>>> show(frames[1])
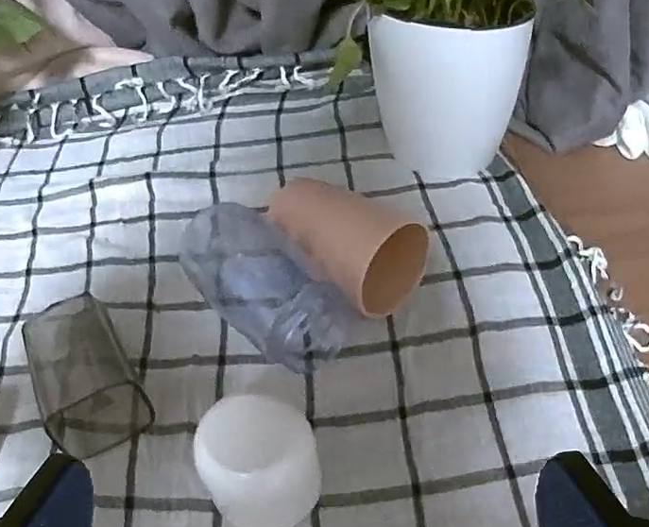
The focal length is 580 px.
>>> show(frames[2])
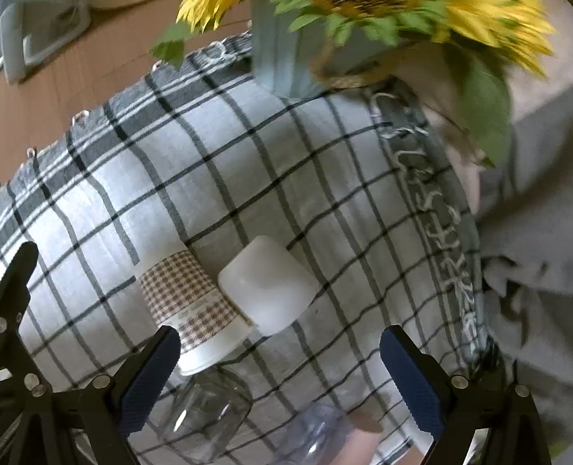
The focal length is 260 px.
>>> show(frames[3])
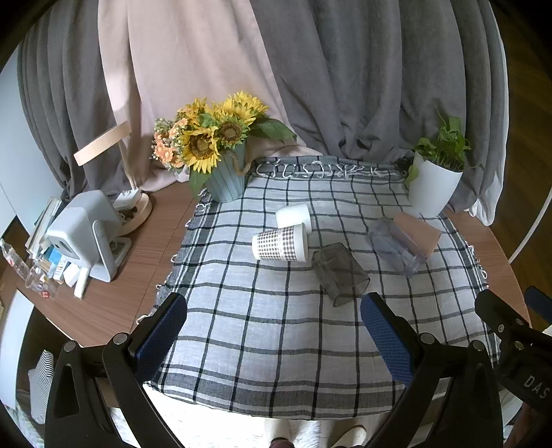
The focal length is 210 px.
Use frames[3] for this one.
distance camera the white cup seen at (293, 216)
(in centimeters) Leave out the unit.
40.3

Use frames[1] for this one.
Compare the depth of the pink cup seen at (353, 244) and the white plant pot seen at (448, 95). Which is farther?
white plant pot

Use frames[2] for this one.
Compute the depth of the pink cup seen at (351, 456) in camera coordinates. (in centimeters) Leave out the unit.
21.0

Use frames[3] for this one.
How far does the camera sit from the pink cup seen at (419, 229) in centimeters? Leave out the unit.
34.6

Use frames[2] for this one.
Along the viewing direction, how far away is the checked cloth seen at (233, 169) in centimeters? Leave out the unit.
24.1

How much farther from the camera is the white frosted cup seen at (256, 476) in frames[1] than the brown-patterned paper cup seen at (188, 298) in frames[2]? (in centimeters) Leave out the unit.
9.7

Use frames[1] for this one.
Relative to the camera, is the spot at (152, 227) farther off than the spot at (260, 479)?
yes

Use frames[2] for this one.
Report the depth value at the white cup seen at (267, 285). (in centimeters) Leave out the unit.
18.5

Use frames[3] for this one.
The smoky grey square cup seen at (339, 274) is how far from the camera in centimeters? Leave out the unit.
31.9

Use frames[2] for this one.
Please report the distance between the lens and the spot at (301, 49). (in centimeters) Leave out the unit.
15.8

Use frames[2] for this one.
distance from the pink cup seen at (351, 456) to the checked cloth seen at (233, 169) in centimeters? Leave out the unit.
35.3

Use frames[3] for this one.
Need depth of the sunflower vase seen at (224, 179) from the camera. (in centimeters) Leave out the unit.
49.1

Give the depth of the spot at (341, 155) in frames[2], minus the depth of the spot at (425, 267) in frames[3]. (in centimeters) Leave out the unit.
-7.7

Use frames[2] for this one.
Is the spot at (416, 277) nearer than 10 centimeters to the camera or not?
no

